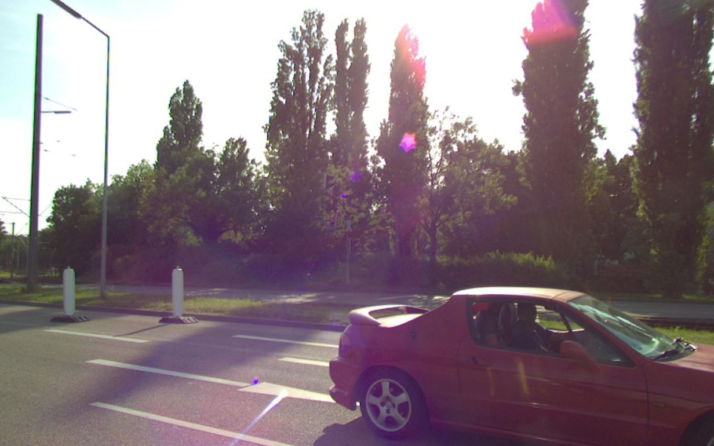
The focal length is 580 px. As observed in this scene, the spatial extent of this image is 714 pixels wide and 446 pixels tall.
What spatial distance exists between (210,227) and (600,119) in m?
32.2

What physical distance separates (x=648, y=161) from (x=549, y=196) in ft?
22.2

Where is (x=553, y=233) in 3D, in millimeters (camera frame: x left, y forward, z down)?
(-14665, 44770, 763)

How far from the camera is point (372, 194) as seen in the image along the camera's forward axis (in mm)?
32443

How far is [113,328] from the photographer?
41.3 ft

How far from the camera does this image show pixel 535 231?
54.9m

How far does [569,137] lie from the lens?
4367 cm

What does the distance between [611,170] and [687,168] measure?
2830 centimetres

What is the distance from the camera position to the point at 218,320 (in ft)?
43.3

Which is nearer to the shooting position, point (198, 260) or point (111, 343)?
point (111, 343)

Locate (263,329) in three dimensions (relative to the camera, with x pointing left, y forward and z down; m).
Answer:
(2.03, 12.36, 2.24)

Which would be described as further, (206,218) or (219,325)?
(206,218)

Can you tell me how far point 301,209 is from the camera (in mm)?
45700

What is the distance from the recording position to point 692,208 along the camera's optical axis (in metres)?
37.8

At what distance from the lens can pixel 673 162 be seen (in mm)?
39047

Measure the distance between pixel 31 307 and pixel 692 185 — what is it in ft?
123

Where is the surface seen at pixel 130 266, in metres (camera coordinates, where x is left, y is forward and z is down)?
(19.41, 47.99, 3.59)

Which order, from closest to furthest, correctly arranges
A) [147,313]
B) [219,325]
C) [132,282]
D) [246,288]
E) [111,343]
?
1. [111,343]
2. [219,325]
3. [147,313]
4. [246,288]
5. [132,282]

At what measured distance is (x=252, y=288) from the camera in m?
36.3

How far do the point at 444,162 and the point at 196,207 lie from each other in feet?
71.1

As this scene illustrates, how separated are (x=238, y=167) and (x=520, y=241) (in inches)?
1062

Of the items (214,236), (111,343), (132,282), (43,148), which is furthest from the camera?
(214,236)

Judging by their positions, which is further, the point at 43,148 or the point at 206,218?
the point at 206,218
